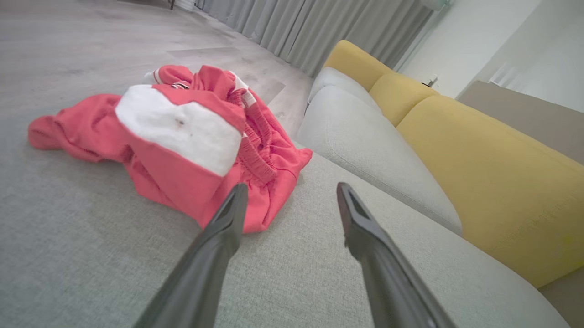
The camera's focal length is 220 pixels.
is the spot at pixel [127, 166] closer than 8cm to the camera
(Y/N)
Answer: N
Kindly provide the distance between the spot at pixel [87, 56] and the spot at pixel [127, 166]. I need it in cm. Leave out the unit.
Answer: 123.2
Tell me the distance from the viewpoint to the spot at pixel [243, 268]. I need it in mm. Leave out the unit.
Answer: 187
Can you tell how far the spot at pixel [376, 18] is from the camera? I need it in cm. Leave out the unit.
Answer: 304.8
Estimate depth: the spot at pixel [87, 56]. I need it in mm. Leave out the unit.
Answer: 972
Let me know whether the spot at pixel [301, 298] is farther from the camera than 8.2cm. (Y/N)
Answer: Y
